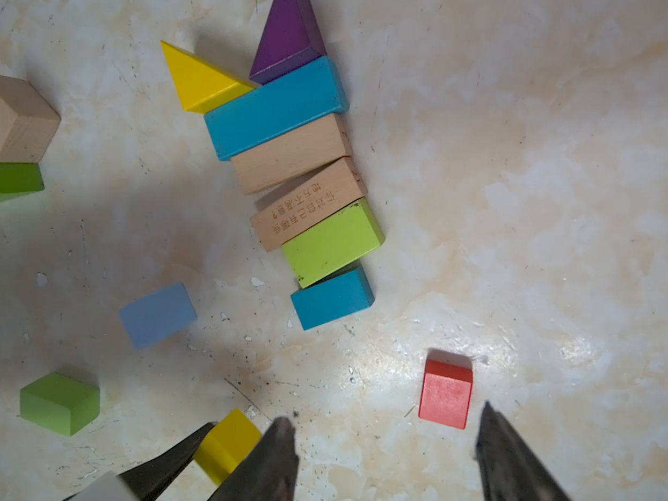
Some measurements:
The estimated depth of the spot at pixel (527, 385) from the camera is 9 inches.
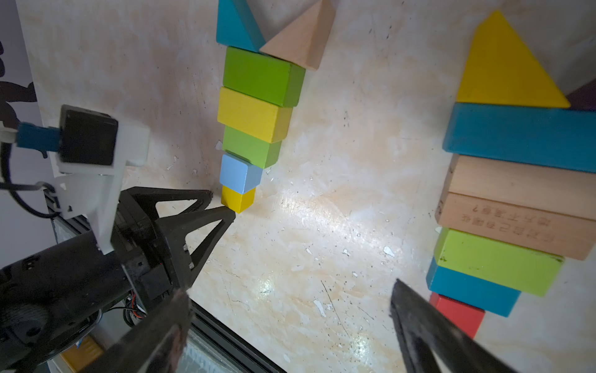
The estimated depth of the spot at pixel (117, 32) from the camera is 10 inches.
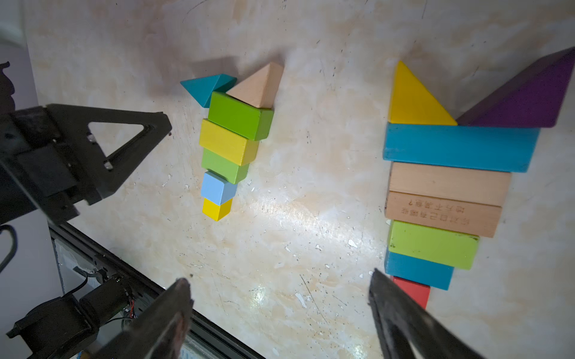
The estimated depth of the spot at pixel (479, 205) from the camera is 6 inches.
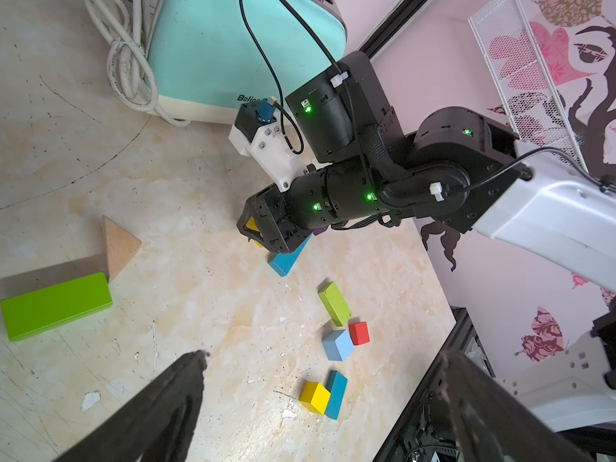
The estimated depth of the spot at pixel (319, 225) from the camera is 11 inches.
